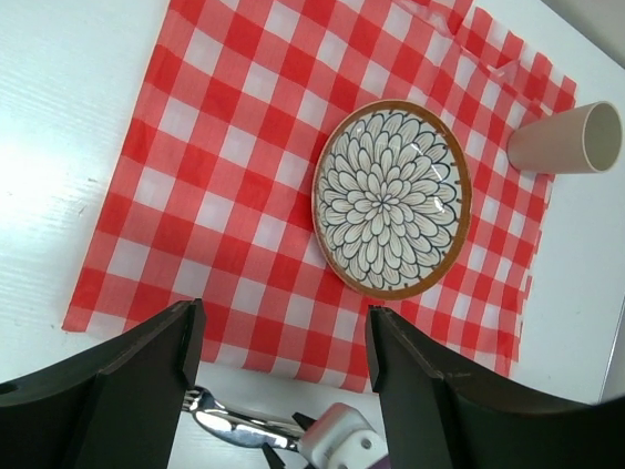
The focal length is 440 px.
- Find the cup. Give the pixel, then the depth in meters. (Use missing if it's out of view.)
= [565, 139], 0.49 m
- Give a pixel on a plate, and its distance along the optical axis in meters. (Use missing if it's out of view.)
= [391, 200], 0.48 m
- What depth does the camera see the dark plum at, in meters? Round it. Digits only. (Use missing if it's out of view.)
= missing
